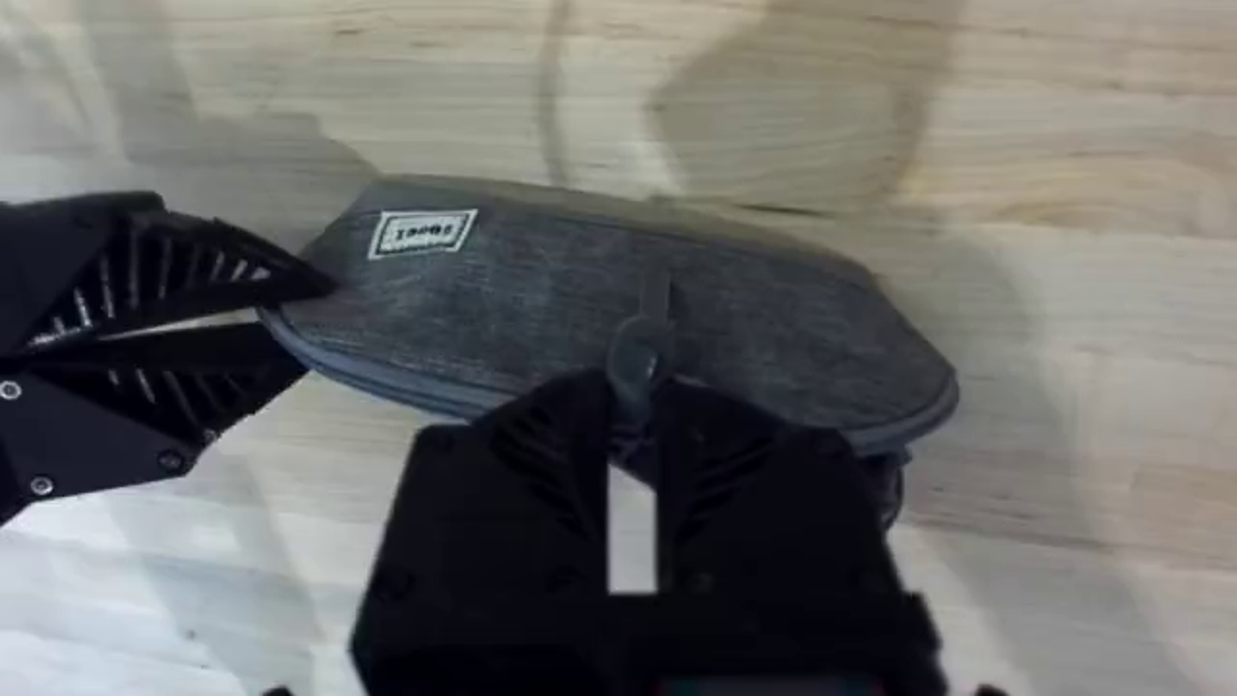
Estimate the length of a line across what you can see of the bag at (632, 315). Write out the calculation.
Real size ≈ 20.0 cm
Edges: (340, 284), (936, 348)
Size in pixels = √((936 - 340)² + (348 - 284)²) = 599 px
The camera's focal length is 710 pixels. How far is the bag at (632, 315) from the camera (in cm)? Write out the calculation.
Distance = focal length × real size / size in pixels = 710 × 20.0 / 599 = 23.7 cm
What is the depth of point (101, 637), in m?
0.451
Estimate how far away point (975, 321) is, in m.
0.264
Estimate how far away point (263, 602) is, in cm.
40.8
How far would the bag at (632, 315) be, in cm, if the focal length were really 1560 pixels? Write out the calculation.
Distance = focal length × real size / size in pixels = 1560 × 20.0 / 599 = 52.1 cm
